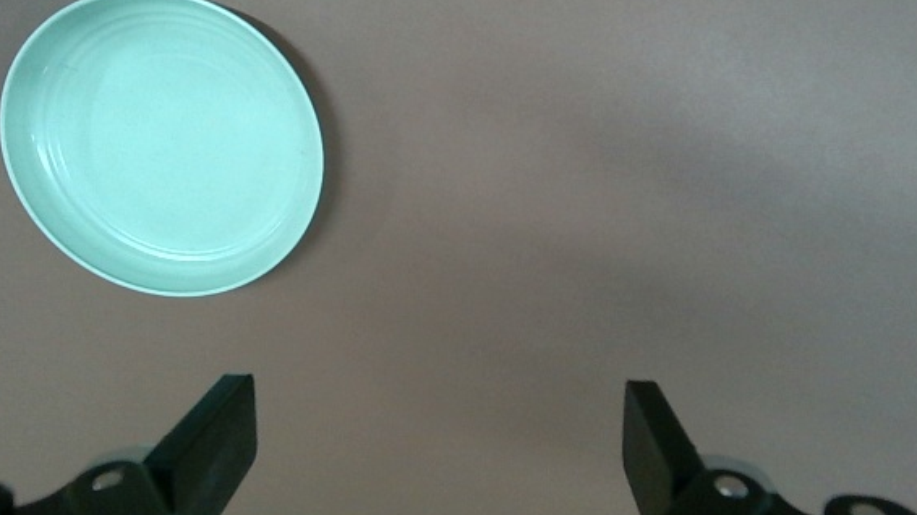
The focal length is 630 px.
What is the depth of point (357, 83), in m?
0.409
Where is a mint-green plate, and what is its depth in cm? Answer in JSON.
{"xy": [162, 149], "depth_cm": 41.3}
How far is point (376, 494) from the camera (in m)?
0.504
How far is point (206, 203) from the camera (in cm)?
42.4
